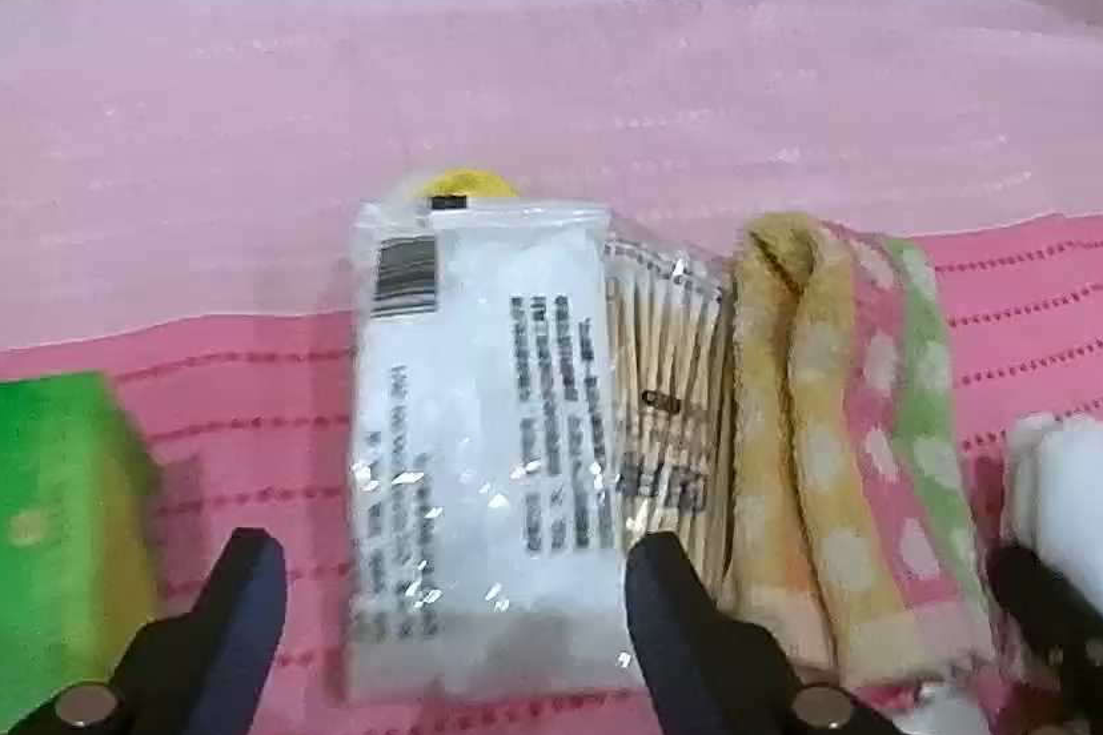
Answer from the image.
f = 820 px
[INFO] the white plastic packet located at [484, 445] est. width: 5.3 centimetres
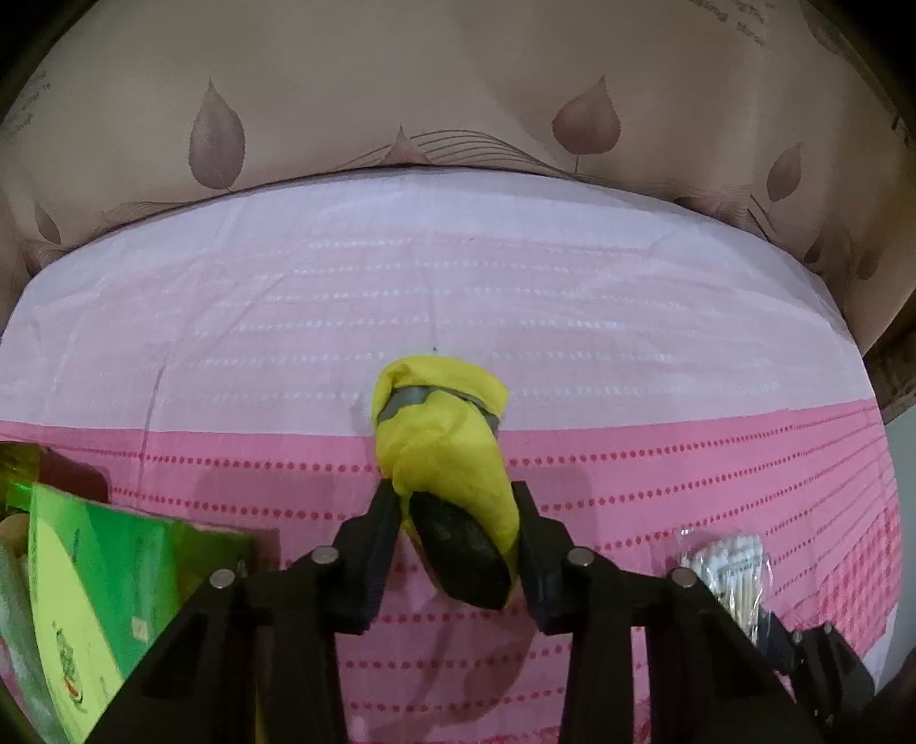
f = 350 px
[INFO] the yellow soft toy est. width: 3.6 centimetres
